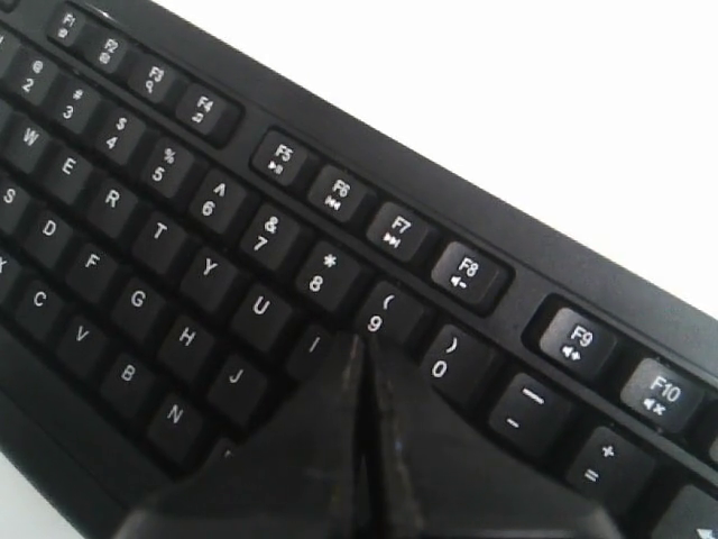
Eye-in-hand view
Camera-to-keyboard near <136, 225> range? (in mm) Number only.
160

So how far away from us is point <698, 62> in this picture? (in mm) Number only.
151

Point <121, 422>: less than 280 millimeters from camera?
yes

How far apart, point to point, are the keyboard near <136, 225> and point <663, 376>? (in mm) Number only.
139

